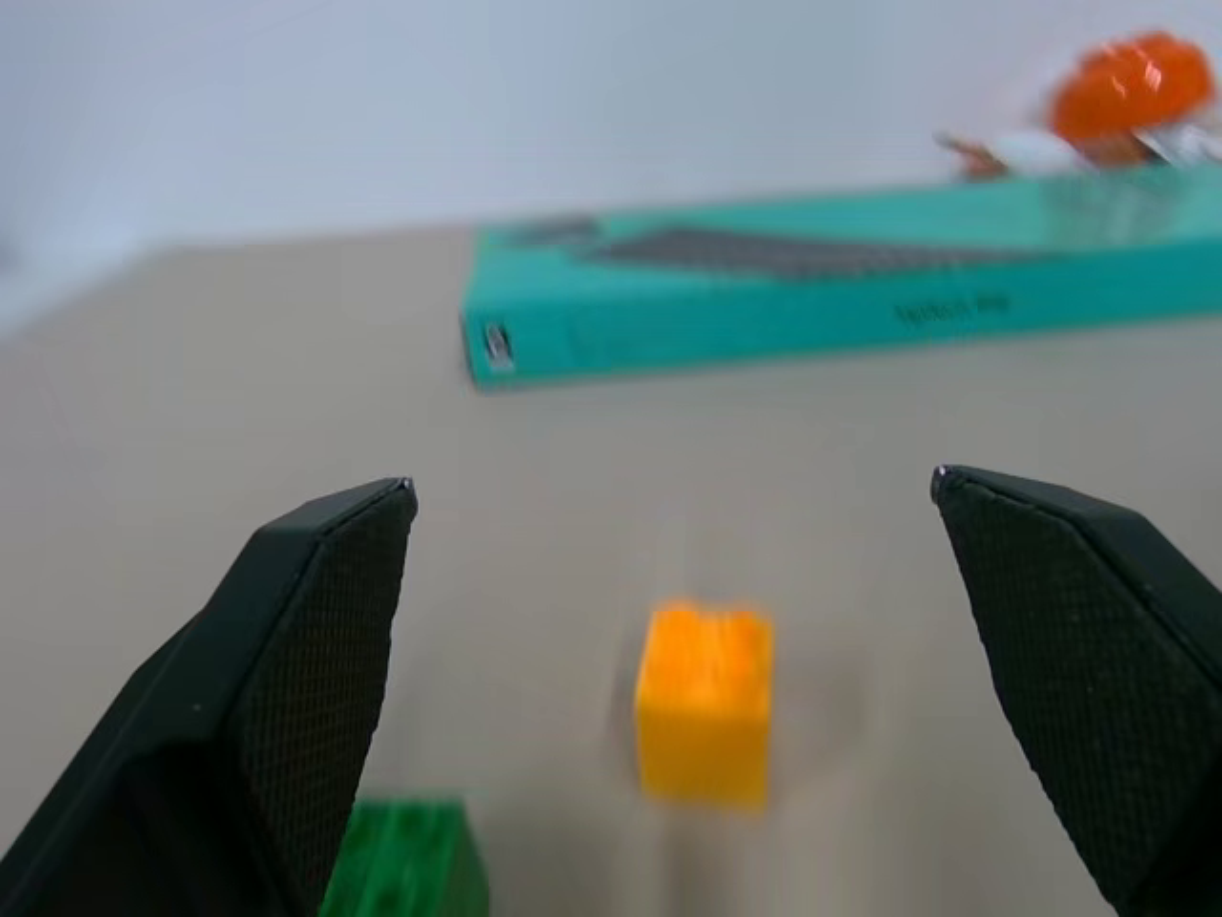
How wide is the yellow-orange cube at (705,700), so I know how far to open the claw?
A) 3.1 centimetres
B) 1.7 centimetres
A) 3.1 centimetres
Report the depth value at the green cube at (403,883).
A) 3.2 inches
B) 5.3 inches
B) 5.3 inches
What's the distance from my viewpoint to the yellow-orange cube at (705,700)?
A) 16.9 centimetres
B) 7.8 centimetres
A) 16.9 centimetres
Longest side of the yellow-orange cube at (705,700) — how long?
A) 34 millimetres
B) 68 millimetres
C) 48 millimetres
C) 48 millimetres
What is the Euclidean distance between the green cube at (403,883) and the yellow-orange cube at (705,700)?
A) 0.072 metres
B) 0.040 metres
A) 0.072 metres
